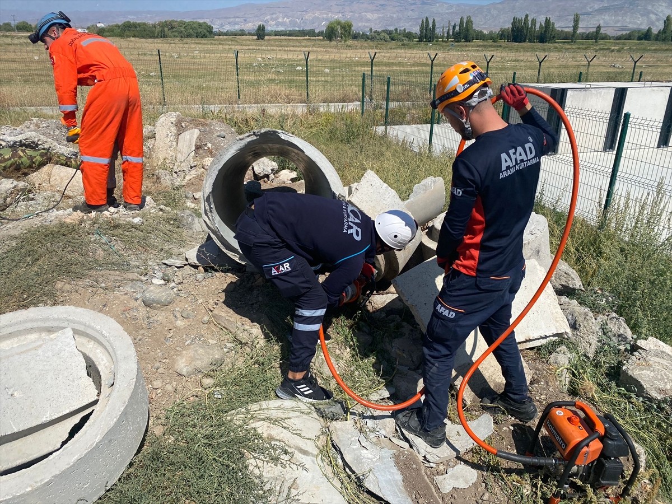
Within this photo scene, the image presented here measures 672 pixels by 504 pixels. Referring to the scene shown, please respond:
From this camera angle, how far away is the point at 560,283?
4.24m

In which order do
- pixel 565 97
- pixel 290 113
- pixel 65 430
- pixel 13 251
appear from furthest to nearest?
pixel 290 113, pixel 565 97, pixel 13 251, pixel 65 430

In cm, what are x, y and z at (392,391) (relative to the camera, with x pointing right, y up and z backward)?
(41, -101, -342)

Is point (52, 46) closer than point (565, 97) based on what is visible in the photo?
Yes

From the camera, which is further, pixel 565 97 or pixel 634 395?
pixel 565 97

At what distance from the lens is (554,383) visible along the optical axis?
11.4 ft

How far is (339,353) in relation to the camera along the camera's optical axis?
3734 mm

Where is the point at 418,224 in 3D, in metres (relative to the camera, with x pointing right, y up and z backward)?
(0.76, 0.26, -4.37)

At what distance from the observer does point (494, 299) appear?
106 inches

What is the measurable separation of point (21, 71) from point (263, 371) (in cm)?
2115

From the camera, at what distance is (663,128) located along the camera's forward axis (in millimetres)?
9109

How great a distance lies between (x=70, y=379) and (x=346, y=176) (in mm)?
4948

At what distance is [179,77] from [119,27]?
4491 cm

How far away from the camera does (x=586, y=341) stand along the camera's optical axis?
3709 millimetres

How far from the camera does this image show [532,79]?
19.0m

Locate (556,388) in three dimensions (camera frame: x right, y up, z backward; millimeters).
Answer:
(1608, -992, -3436)

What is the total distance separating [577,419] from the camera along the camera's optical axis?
260 centimetres

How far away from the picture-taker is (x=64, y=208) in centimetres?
562

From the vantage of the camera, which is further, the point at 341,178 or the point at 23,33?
the point at 23,33

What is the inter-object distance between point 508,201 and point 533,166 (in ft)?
0.91

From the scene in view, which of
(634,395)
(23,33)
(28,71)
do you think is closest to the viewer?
(634,395)

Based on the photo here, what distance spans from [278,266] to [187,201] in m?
3.73

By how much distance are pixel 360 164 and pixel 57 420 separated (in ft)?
18.1
